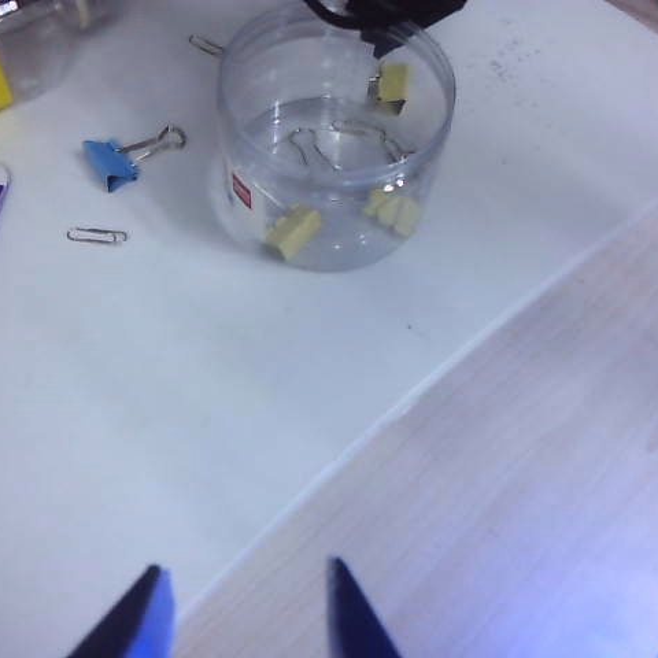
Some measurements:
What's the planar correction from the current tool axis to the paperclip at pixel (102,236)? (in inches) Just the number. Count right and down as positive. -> (-3.6, 1.0)
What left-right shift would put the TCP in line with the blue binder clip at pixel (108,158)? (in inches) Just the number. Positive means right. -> -3.6
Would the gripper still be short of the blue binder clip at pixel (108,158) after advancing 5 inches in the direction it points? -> yes
